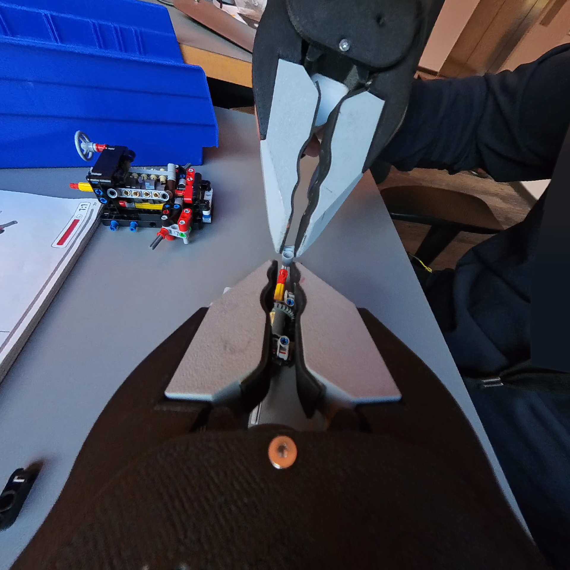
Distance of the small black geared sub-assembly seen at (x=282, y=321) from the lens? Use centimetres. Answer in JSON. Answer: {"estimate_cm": 17.1}
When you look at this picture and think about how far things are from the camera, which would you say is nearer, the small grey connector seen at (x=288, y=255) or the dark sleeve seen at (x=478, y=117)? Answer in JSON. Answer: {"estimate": "small grey connector"}
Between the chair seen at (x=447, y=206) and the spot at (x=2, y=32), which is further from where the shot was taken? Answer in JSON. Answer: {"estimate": "chair seen at (x=447, y=206)"}
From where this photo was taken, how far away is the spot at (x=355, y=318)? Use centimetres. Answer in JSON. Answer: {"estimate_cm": 9.0}
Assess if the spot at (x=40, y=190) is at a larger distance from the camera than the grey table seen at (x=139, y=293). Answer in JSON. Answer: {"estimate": true}
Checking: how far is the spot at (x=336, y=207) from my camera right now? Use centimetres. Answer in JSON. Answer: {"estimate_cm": 15.0}
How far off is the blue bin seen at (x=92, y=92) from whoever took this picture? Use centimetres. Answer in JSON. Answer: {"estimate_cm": 20.9}
